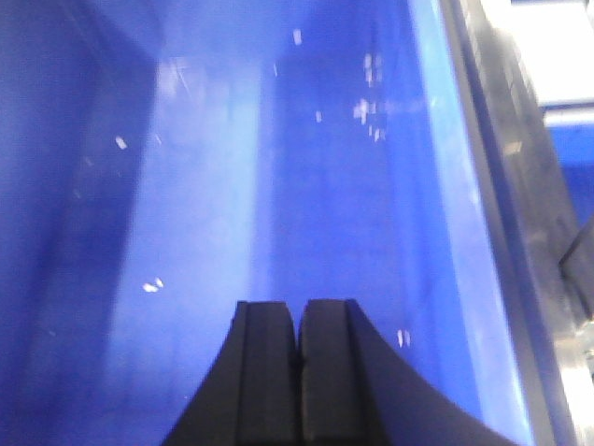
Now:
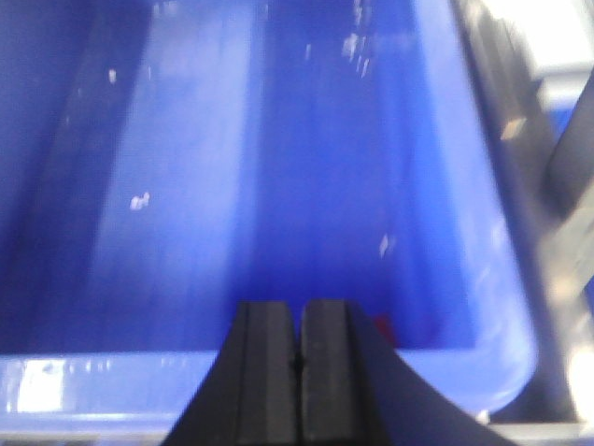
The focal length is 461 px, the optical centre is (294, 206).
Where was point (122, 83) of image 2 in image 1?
[131, 152]
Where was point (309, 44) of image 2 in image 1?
[319, 111]
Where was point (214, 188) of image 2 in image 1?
[227, 272]
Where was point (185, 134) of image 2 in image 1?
[197, 210]
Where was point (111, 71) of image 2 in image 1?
[119, 139]
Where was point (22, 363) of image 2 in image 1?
out of view
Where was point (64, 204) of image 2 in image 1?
[77, 288]
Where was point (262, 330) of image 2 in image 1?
on the gripper
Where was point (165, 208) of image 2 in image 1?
[179, 293]
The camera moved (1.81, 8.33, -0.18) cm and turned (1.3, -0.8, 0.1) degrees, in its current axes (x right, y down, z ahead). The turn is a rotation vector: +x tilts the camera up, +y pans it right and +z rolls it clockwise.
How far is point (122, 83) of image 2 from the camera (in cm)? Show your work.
In image 1: (131, 152)
Lens distortion: small
Without the rotation = (131, 152) rotated by (-1.3, 0.8, -0.1) degrees = (139, 163)
Shift in y = 163 - 83 = 80 px
Pixels from centre = 163 - 206 = -43 px
Depth = (focal length * move down - pixels from centre * move ahead) / shift = (461 * 8.33 - (-43) * (-0.18)) / 80 = (3840.13 - 7.74) / 80 = 3832.39 / 80 = 47.9 cm
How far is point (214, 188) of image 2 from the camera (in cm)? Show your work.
In image 1: (227, 272)
Lens distortion: small
Without the rotation = (227, 272) rotated by (-1.3, 0.8, -0.1) degrees = (233, 283)
Shift in y = 283 - 188 = 95 px
Pixels from centre = 283 - 206 = 77 px
Depth = (focal length * move down - pixels from centre * move ahead) / shift = (461 * 8.33 - 77 * (-0.18)) / 95 = (3840.13 - (-13.86)) / 95 = 3853.99 / 95 = 40.6 cm
